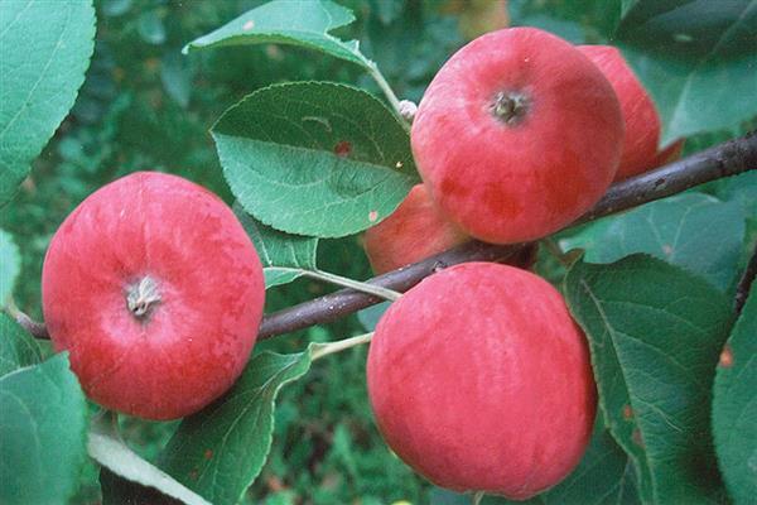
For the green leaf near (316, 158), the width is 1.8 in.
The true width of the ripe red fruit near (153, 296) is 2.5 in.
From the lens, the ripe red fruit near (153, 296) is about 15.3 in away.
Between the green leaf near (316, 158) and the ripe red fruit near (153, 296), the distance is 3.5 in.
